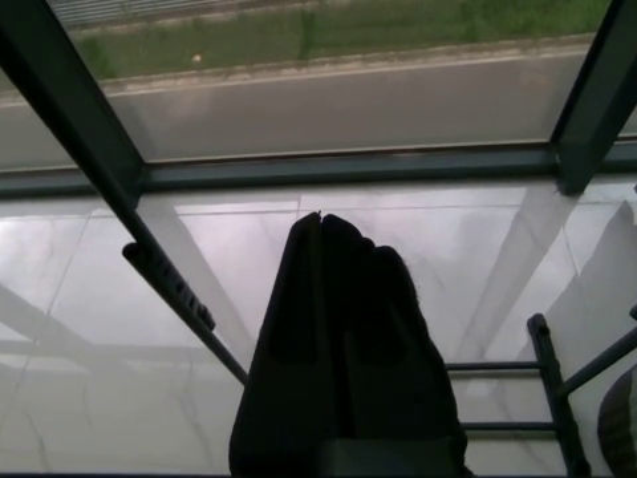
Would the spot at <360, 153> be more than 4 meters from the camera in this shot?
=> no
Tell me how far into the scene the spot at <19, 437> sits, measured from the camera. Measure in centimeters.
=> Roughly 109.6 centimeters.
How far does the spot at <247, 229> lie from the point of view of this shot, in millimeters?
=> Around 1417 millimeters.
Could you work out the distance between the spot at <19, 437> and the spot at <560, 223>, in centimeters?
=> 163.8 centimeters or so.
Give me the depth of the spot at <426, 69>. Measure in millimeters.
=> 1210 millimeters from the camera.
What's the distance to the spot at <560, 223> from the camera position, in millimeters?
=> It's about 1323 millimeters away.
